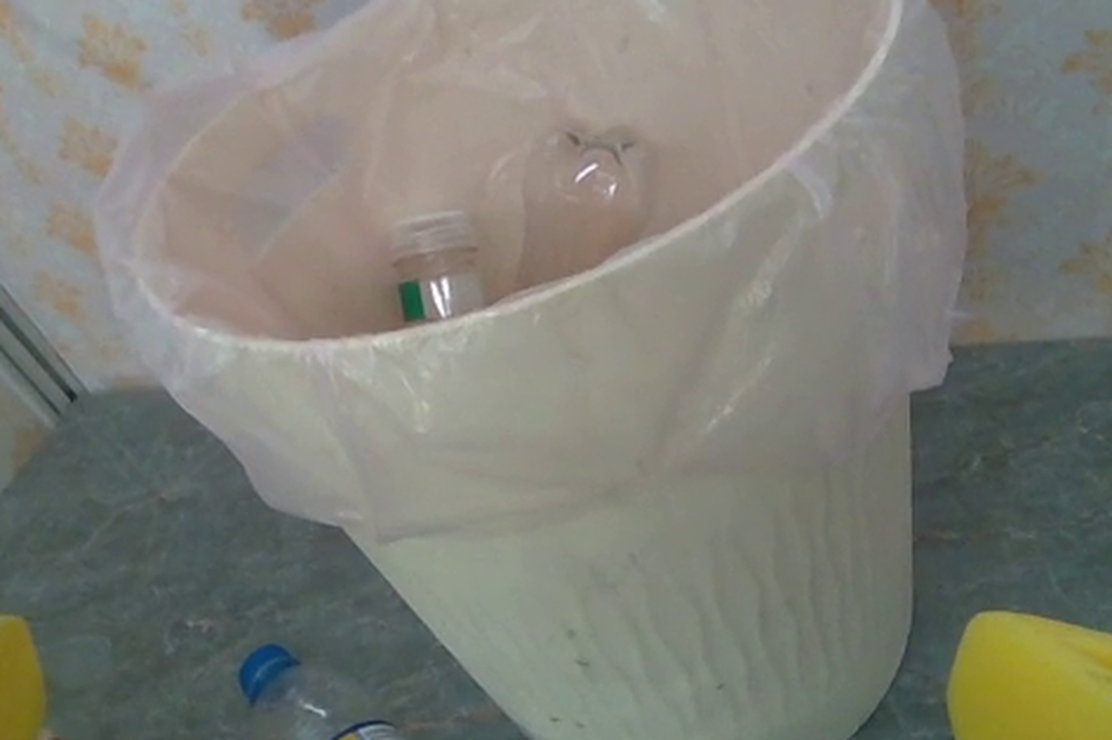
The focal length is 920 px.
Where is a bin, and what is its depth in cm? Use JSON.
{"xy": [626, 478], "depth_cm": 24.3}
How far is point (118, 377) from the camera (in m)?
0.862
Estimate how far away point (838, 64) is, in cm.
31.8
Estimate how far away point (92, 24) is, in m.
0.593
